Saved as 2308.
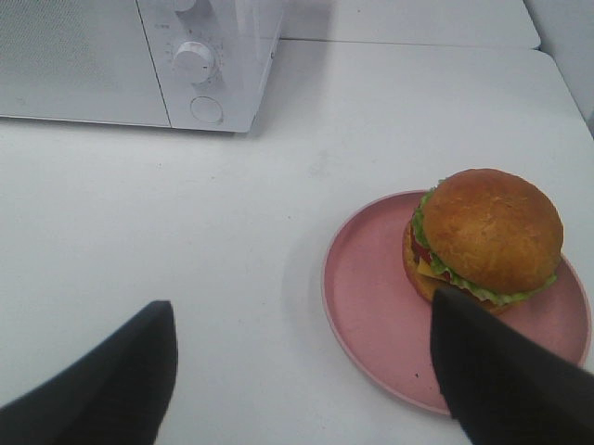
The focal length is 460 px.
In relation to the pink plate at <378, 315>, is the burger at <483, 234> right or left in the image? right
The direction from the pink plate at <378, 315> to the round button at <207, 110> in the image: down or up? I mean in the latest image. up
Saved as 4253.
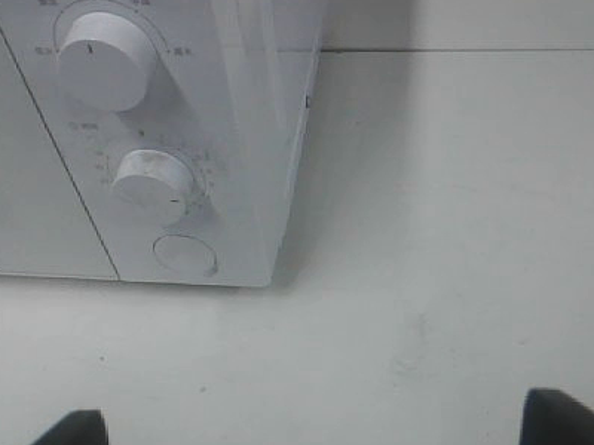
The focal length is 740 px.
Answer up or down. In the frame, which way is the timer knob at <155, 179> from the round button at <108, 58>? down
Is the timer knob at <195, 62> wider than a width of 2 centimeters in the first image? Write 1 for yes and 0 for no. 1
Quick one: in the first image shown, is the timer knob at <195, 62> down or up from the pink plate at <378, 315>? up
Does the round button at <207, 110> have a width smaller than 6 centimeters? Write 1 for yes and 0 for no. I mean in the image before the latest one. 1
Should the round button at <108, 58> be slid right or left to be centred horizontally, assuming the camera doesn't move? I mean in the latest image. right
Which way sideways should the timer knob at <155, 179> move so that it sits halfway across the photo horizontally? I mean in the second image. right
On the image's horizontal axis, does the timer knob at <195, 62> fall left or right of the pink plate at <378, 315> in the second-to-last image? left
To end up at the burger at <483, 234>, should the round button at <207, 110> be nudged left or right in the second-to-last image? right
